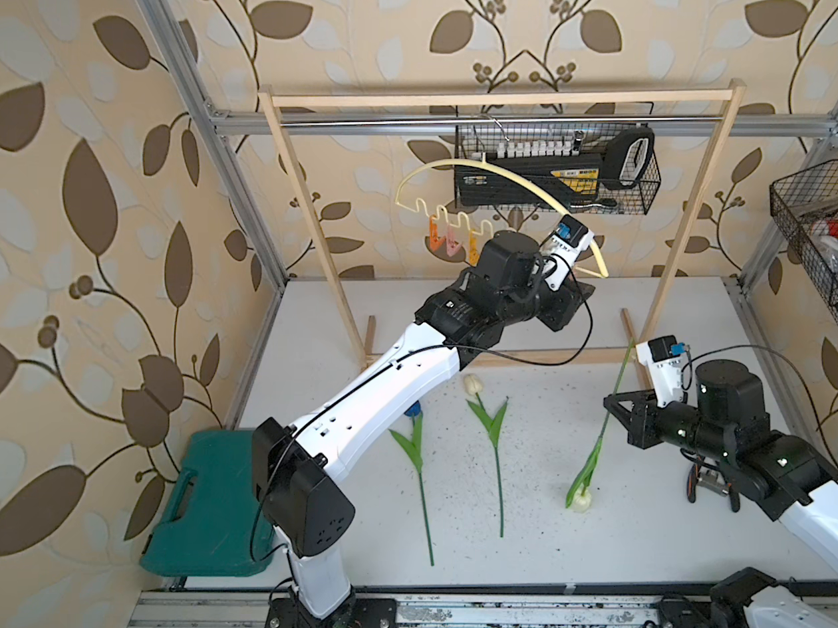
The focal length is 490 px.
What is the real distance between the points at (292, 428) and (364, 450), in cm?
7.1
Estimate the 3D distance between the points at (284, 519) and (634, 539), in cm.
60.7
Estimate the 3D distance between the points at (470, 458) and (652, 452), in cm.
38.4
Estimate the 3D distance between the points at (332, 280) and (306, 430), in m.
0.43
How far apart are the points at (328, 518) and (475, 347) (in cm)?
22.4
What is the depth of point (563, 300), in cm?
64.5
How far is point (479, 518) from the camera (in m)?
0.87
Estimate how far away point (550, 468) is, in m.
0.93
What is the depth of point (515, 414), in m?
1.00
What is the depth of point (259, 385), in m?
1.06
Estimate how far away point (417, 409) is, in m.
0.97
